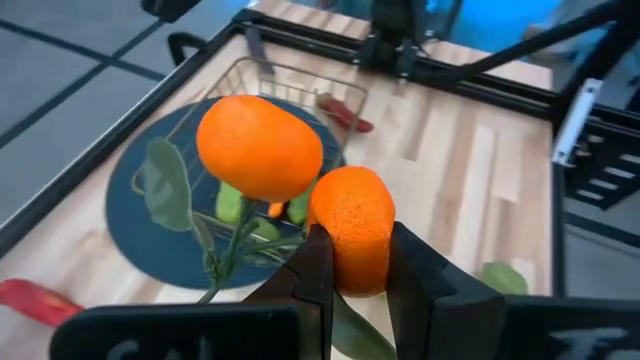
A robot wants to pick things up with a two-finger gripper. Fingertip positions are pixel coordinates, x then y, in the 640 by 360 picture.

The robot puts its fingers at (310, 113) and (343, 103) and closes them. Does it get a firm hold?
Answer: Yes

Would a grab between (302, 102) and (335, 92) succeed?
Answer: No

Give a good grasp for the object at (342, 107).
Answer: [[339, 133], [368, 112]]

